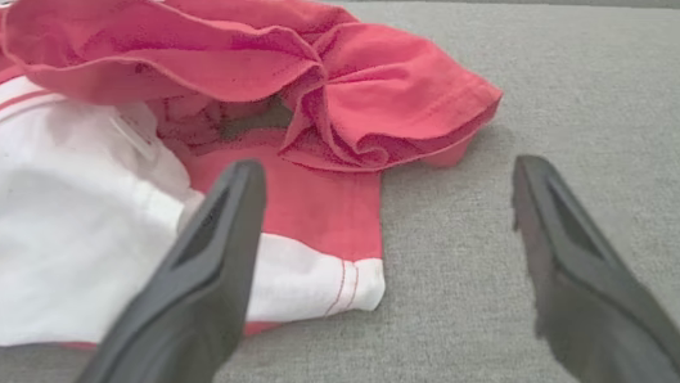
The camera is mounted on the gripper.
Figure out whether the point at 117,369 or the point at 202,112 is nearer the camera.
the point at 117,369
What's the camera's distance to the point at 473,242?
roughly 28.7cm
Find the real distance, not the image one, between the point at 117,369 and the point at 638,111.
roughly 34.8cm
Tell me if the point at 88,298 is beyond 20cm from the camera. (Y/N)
Y
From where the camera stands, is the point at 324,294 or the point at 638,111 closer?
the point at 324,294
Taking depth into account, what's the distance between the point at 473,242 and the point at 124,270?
roughly 14.5cm
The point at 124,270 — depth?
roughly 24.3cm
